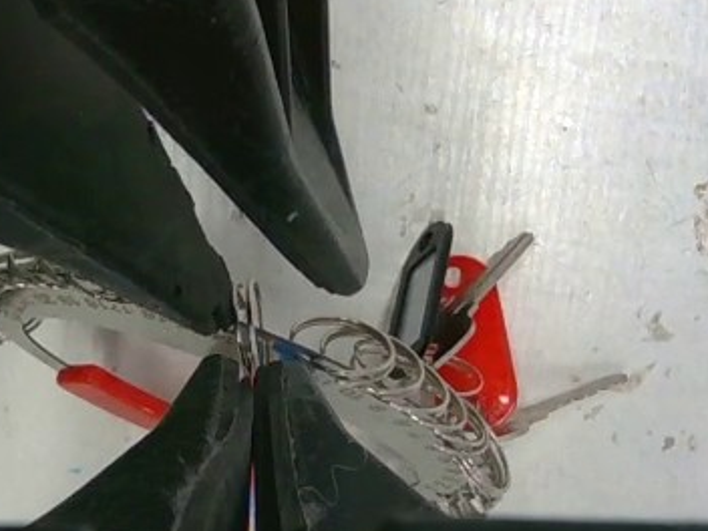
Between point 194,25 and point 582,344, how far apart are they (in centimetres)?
19.1

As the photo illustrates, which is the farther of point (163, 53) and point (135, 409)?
point (135, 409)

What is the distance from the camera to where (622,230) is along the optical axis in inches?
9.84

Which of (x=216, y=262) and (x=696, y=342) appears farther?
(x=696, y=342)

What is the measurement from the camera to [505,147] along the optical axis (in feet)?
0.815

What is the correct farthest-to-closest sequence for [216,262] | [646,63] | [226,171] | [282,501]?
[646,63] > [216,262] > [226,171] > [282,501]

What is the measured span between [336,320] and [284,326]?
0.055 feet

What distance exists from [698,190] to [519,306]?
0.189 ft

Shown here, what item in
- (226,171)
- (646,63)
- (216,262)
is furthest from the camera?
(646,63)

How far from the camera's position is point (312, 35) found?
137 mm

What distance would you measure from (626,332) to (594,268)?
0.067 feet

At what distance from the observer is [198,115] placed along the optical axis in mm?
99

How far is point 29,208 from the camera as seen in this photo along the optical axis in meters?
0.107

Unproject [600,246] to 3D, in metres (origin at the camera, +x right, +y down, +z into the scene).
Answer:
(0.068, -0.005, 0.251)

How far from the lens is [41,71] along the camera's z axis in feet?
0.373

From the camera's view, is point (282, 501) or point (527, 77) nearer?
point (282, 501)

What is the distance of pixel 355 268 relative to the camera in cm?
14.0

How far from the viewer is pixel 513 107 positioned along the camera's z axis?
24.7cm

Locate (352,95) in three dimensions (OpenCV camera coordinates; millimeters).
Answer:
(-1, -48, 247)

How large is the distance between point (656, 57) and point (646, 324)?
0.073 meters

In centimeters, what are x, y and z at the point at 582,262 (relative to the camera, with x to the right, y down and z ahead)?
(6.3, -0.1, 25.1)

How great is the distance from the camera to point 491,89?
0.247 m
